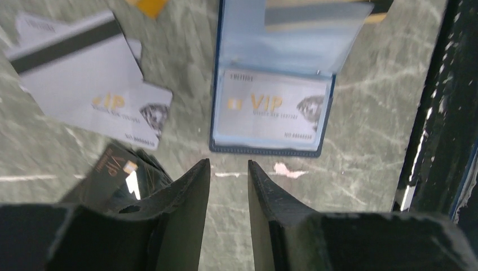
- Can I get the width of the silver-white rectangular card @ (273,105) (centimetres)? Answer in JSON.
- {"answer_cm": 5.7}
- Give me the longest visible dimension of the silver-white rectangular card @ (273,105). Use centimetres. Answer in JSON.
- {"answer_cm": 8.7}
